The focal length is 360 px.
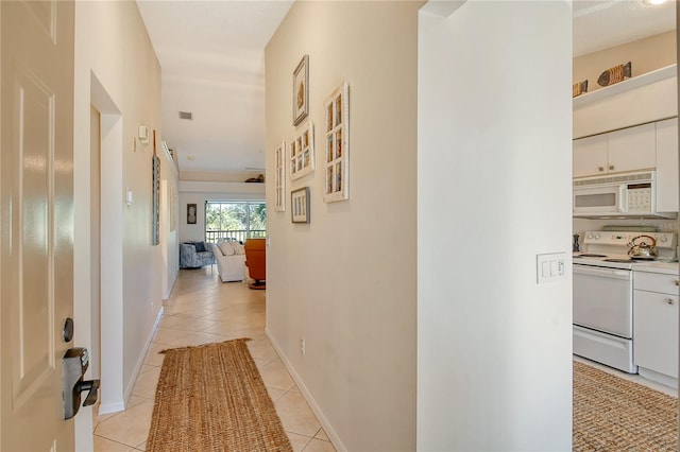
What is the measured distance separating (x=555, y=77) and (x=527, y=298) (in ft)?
3.30

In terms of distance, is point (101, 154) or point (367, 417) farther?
point (101, 154)

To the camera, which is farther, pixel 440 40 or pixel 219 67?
pixel 219 67

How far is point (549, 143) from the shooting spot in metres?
1.61

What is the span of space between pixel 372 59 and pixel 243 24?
206 centimetres

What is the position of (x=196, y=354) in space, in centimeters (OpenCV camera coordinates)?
(-134, 120, 332)

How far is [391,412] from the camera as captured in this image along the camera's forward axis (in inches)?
57.2

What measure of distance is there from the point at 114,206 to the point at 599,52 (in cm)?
449

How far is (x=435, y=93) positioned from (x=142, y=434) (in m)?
2.41

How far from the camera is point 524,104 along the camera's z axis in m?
1.54

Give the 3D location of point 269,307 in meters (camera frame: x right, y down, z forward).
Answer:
(-0.74, 0.85, 3.74)

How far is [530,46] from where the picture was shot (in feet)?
5.14

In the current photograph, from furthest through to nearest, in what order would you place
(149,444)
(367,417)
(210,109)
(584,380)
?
(210,109) > (584,380) > (149,444) > (367,417)

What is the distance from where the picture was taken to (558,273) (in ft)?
5.33

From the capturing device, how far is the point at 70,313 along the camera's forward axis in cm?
87

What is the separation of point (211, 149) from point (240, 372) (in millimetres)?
6130

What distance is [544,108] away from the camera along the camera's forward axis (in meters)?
1.60

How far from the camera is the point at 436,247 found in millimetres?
1310

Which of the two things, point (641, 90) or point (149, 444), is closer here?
point (149, 444)

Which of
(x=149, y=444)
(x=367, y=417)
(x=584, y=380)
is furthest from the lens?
(x=584, y=380)

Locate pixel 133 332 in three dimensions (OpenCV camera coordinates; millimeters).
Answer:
(-1606, 830, 2783)

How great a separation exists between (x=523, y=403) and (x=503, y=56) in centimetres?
147

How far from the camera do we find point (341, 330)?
193 centimetres
